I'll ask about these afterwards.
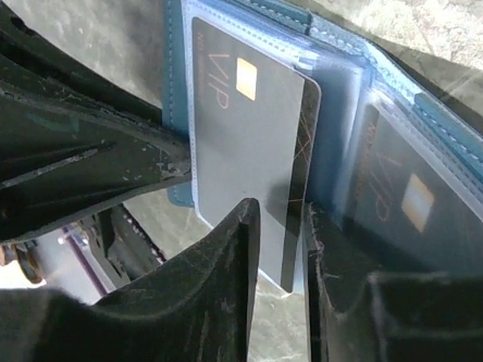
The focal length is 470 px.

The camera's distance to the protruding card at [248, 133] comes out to 14.5 cm.
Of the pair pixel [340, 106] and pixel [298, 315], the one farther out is pixel [298, 315].
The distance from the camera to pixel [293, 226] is 14.8 cm.
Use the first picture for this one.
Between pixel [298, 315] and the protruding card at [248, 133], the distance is 9.6 cm.
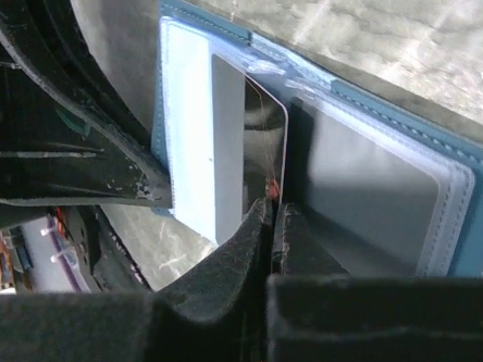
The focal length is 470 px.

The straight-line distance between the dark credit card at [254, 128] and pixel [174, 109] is 5.3 cm.
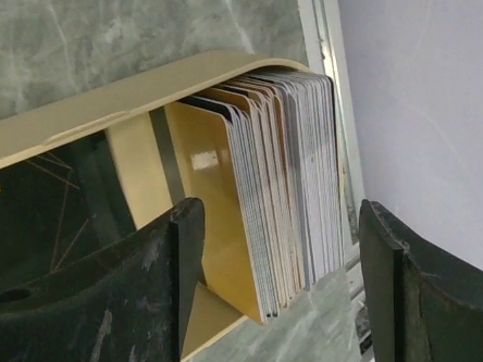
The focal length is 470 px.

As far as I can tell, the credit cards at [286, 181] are 16.6 cm from the camera.
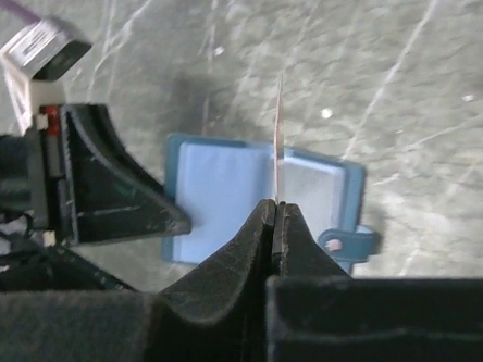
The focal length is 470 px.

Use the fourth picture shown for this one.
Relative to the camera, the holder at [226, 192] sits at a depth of 36.6 cm.
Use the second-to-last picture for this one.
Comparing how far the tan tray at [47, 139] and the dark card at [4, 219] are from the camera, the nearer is the tan tray.
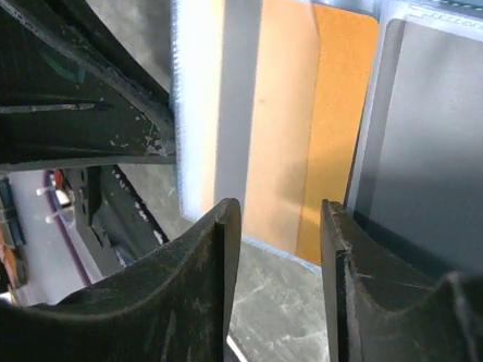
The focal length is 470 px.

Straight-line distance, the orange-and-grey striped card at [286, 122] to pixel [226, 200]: 3.1 cm.
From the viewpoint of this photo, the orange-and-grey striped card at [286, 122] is 14.8 cm away.
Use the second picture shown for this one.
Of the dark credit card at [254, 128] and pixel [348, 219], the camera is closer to pixel [348, 219].
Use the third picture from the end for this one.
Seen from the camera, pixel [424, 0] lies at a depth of 23.2 cm.
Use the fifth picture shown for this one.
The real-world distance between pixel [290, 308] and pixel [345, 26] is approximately 12.2 cm.
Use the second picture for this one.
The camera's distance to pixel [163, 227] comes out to 28.1 cm.
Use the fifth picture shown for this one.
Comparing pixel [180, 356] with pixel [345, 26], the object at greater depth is pixel [345, 26].
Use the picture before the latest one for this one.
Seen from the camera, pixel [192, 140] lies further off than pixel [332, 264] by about 27.0 cm.
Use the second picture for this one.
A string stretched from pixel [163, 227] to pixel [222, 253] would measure 18.4 cm.
